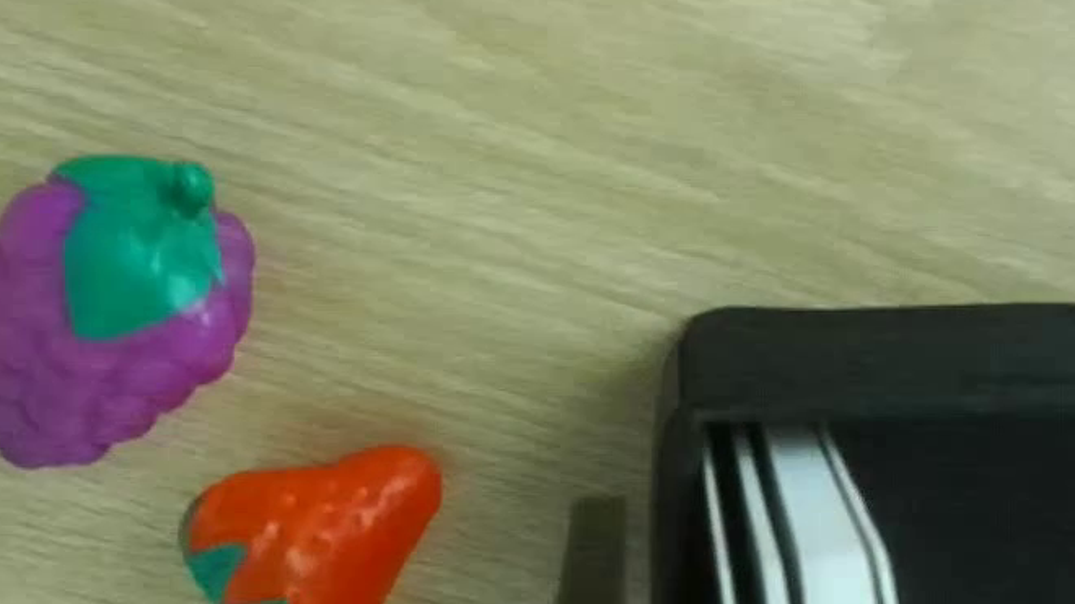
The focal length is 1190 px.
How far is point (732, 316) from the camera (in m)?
0.24
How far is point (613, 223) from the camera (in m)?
0.24
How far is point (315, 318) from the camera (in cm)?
24.9
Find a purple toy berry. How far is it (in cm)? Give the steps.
Position in the image: (109, 272)
Edge pixels: (21, 192), (169, 409)
Size in pixels = sqrt((169 - 21)^2 + (409 - 192)^2) = 263 px
Physical size: about 4.4 cm
Depth = focal length * physical size / size in pixels = 1190 * 4.4 / 263 = 19.9 cm
